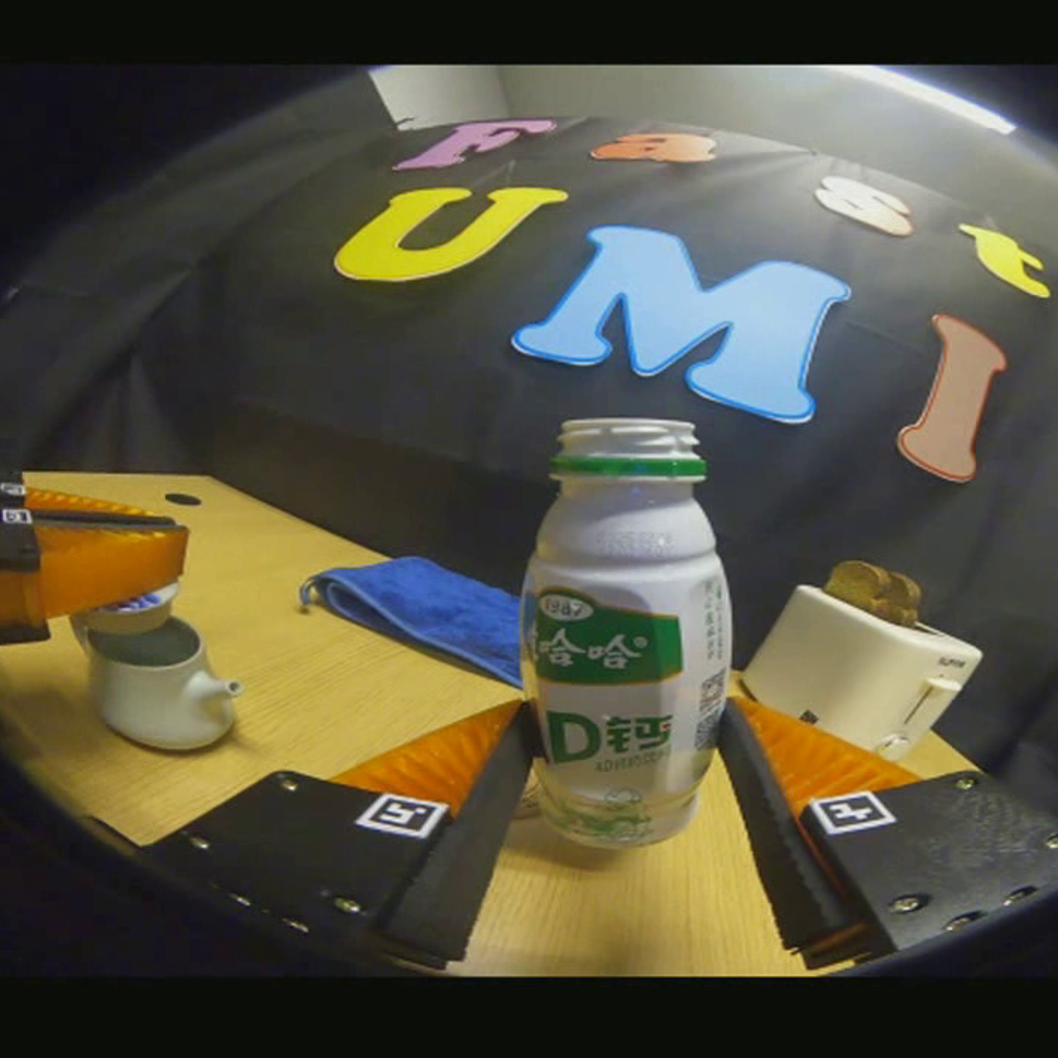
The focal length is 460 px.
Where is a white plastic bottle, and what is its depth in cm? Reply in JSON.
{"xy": [625, 590], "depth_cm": 10.5}
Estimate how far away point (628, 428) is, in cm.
10.9
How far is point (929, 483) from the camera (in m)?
0.439
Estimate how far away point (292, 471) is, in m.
0.585
